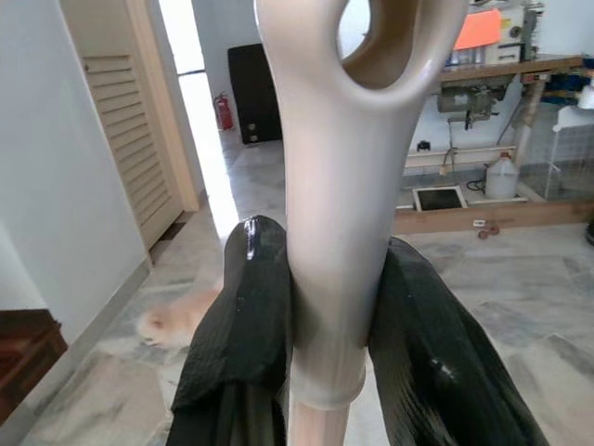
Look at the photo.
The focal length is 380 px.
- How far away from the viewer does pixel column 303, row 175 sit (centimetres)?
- 6.6 cm.
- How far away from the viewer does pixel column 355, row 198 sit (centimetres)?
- 6.5 cm.
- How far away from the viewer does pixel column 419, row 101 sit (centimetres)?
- 6.2 cm.
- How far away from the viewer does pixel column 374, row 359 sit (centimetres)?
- 8.9 cm.
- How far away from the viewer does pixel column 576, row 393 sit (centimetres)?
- 92.5 cm.
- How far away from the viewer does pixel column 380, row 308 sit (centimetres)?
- 8.2 cm.
